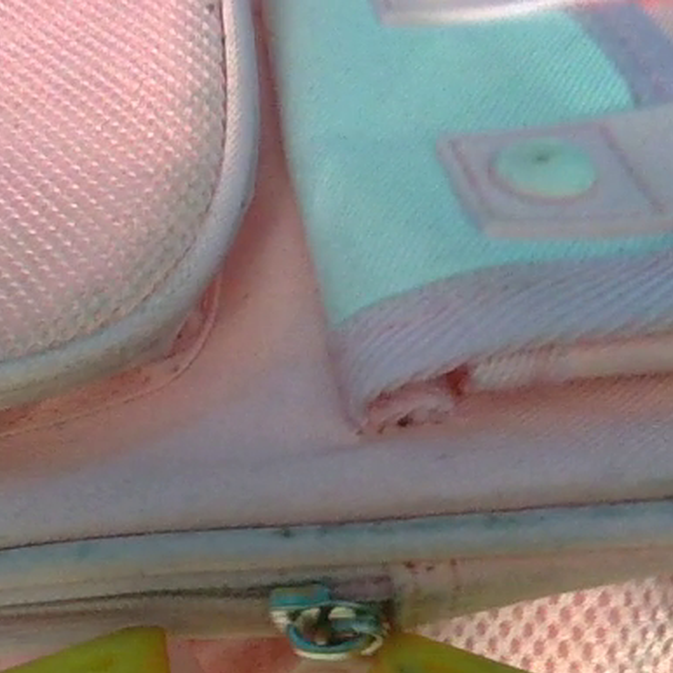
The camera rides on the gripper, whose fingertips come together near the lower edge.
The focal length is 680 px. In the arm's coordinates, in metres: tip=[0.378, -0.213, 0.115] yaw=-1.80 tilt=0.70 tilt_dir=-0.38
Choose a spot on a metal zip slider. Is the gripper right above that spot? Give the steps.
Metal zip slider: at (328, 621)
Going straight down, the gripper lands at: (263, 666)
Gap right in the picture ≈ 0.007 m
Gap up in the picture ≈ 0.007 m
Picture right, in the arm's axes = (cos(yaw), sin(yaw)) = (cos(-1.80), sin(-1.80)) = (-0.227, -0.974)
Picture up, in the arm's axes = (-sin(yaw), cos(yaw)) = (0.974, -0.227)
Move = gap right * picture right + gap up * picture up = 0.007 * (-0.227, -0.974) + 0.007 * (0.974, -0.227) = (0.005, -0.008) m
Target = tip + move = (0.378, -0.213) + (0.005, -0.008) = (0.383, -0.221) m
Length of the move = sqrt(0.005^2 + (-0.008)^2) = 0.009 m
Lined up (within 0.02 m)? 0.009 < 0.02, so yes
